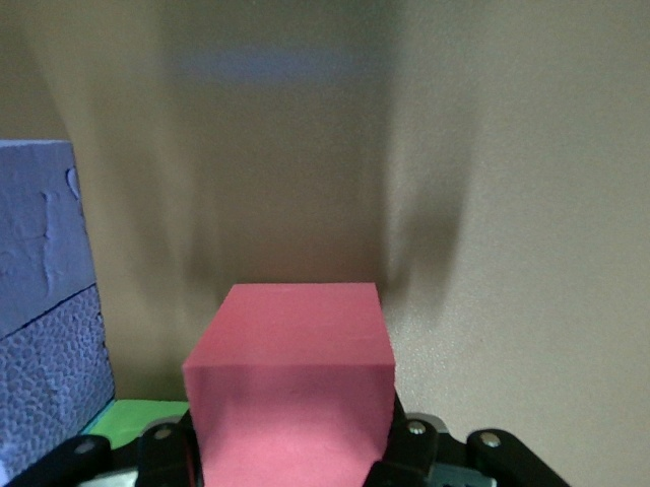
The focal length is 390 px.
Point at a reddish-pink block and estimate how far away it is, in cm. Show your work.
Pixel: (289, 370)
Opposite edges: (185, 385), (393, 385)
Size in the image = 393 - 185 = 208 px
Physical size ≈ 5.8 cm
Distance from the camera = focal length * physical size / size in the image = 390 * 5.8 / 208 = 10.9 cm
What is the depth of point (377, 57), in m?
0.142
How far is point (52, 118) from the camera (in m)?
0.158
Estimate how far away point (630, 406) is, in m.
0.172
